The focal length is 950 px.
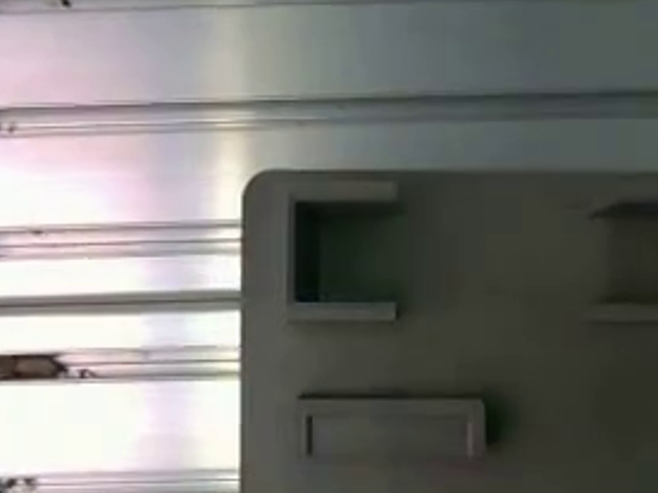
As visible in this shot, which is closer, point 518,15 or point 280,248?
point 280,248

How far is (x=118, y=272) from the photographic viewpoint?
307mm

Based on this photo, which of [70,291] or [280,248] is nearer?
[280,248]

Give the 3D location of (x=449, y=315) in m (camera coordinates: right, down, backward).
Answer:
(0.038, 0.022, -0.295)

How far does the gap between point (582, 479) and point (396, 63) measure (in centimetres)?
14.5

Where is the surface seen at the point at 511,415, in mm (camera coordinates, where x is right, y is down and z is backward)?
(57, 53, -292)

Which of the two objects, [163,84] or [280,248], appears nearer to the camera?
[280,248]

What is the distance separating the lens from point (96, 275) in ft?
1.009

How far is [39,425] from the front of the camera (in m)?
0.305

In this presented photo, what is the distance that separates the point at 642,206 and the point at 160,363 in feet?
0.514

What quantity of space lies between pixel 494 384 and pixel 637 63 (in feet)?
0.374

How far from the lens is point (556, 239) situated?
29.5cm

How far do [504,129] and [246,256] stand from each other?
9.2 centimetres

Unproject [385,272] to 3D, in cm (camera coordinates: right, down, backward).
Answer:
(1.8, 0.8, -29.7)

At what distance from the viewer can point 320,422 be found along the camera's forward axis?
284mm

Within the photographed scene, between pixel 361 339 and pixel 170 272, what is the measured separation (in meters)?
0.065

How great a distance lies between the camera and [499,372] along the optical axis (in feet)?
0.962

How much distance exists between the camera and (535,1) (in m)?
0.307

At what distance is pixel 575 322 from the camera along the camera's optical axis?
0.293 m

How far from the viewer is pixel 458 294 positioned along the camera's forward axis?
29.5 cm

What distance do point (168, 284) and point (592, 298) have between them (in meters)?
0.135
